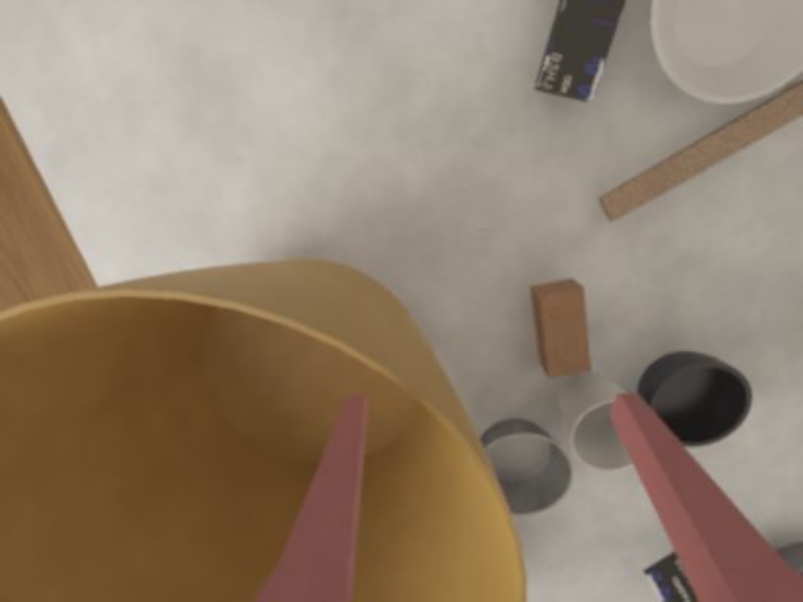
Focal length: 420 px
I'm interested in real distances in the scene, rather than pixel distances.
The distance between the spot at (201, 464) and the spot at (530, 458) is 0.23 m.
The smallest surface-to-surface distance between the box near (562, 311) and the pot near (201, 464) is 0.07 m.
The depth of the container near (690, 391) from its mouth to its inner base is 0.02 m.
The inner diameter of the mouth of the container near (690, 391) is 0.06 m.
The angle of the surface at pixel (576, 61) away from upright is 90 deg.
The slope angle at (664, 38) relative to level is 43 deg.
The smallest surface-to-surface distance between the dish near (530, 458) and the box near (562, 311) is 0.04 m.
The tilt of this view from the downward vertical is 19 deg.
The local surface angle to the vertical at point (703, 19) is 90 deg.
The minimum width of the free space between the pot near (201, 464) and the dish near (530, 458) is 0.04 m.
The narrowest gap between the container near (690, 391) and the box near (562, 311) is 0.04 m.
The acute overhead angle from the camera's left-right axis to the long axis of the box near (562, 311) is 78 deg.
